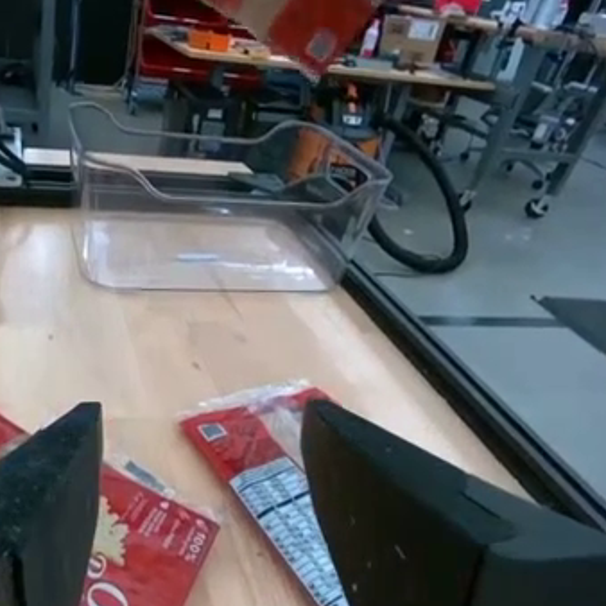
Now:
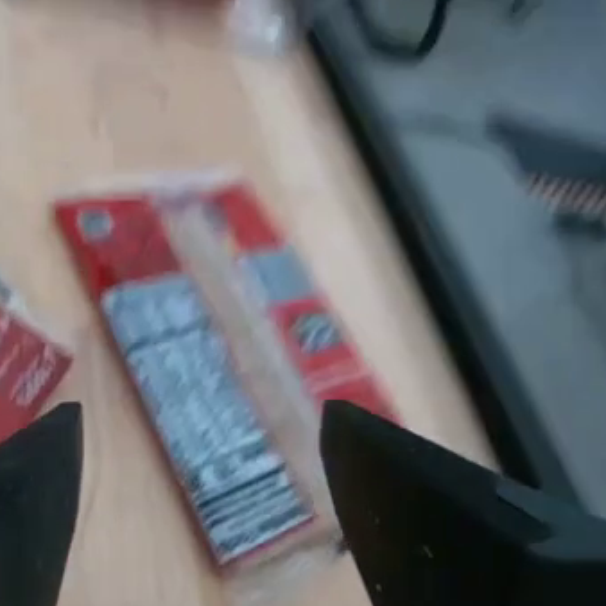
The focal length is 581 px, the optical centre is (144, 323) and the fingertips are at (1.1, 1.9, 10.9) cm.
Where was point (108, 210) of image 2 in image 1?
[219, 421]
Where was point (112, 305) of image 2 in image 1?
[238, 486]
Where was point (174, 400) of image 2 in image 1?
[302, 550]
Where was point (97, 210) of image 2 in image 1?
[211, 422]
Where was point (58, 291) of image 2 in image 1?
[196, 481]
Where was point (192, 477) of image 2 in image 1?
out of view
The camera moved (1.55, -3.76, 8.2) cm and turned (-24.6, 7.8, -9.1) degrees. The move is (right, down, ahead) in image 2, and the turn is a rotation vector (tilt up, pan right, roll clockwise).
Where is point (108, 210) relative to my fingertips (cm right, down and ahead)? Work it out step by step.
Match in image 1: (219, 421)
Lens distortion: small
Without the rotation = (219, 421) rotated by (24.6, -7.8, 9.1) degrees = (143, 172)
Shift in y = 172 - 210 = -38 px
Pixels from centre = 172 - 323 = -151 px
Depth = (focal length · move down - pixels from centre · move ahead) / shift = (581 · (-3.76) - (-151) · 8.2) / (-38) = (-2184.56 - (-1238.2)) / (-38) = -946.36 / (-38) = 24.9 cm
Right of the camera = (x - centre x) · depth / focal length = (108 - 144) · 24.9 / 581 = -1.5 cm
Down from the camera = (y - centre y) · depth / focal length = (210 - 323) · 24.9 / 581 = -4.8 cm
Offset = (right, down, depth) - fingertips = (-1.5, -4.8, 24.9) - (1.1, 1.9, 10.9) = (-2.6, -6.7, 14.0) cm
Between the fingers? no
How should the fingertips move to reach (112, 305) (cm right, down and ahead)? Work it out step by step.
Match in image 1: (238, 486)
Lens distortion: small
Without the rotation = (238, 486) rotated by (24.6, -7.8, 9.1) degrees = (149, 238)
Shift in y = 238 - 305 = -67 px
Pixels from centre = 238 - 323 = -85 px
Depth = (focal length · move down - pixels from centre · move ahead) / shift = (581 · (-3.76) - (-85) · 8.2) / (-67) = (-2184.56 - (-697)) / (-67) = -1487.56 / (-67) = 22.2 cm
Right of the camera = (x - centre x) · depth / focal length = (112 - 144) · 22.2 / 581 = -1.2 cm
Down from the camera = (y - centre y) · depth / focal length = (305 - 323) · 22.2 / 581 = -0.7 cm
Offset = (right, down, depth) - fingertips = (-1.2, -0.7, 22.2) - (1.1, 1.9, 10.9) = (-2.3, -2.6, 11.3) cm
Between the fingers? no
